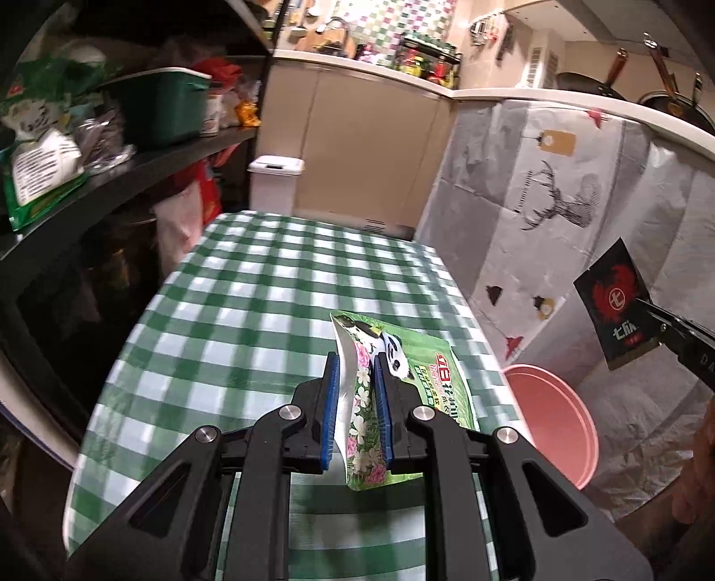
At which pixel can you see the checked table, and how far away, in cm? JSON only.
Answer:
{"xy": [250, 286], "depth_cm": 36.6}

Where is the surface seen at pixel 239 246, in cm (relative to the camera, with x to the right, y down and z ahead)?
(-20.7, -7.8, 44.5)

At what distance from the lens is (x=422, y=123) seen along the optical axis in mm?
1061

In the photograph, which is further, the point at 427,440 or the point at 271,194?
the point at 271,194

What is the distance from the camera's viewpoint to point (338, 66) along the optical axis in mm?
870

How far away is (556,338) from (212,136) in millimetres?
926

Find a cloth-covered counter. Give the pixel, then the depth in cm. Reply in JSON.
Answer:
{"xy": [559, 201], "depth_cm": 48.0}

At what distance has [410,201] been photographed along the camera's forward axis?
130.0cm

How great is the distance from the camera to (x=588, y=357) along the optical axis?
370 mm

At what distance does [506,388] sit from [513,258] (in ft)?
1.451

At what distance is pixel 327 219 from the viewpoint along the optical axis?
4.288 ft

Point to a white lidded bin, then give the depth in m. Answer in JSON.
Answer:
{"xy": [275, 183], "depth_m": 0.925}

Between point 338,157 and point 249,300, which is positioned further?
point 338,157

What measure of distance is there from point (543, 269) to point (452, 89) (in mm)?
1384

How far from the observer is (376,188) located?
4.068 ft

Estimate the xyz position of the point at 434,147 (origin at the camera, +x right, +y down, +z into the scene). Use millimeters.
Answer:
(356, -677, 1133)

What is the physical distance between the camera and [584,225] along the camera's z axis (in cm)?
42.2

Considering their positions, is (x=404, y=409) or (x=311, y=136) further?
(x=311, y=136)

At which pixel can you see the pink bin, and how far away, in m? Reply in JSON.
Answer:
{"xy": [554, 416], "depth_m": 0.387}

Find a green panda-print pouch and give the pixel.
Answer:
(411, 380)

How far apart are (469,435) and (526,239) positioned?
26.45 inches

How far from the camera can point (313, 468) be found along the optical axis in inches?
2.54
